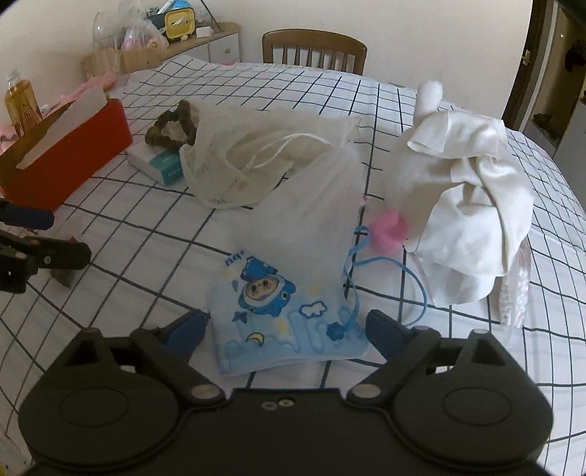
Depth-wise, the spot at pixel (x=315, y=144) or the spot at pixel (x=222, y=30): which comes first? spot at pixel (x=315, y=144)
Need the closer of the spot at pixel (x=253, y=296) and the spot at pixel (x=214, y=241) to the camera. spot at pixel (x=253, y=296)
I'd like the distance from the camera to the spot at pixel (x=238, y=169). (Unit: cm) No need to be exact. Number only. 23
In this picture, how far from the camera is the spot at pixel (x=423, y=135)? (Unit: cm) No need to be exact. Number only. 15
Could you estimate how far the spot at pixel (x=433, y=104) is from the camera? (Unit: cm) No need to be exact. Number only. 17
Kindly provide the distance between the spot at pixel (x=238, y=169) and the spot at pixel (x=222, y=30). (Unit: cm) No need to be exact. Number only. 114
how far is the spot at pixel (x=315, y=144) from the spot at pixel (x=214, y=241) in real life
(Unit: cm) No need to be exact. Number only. 13
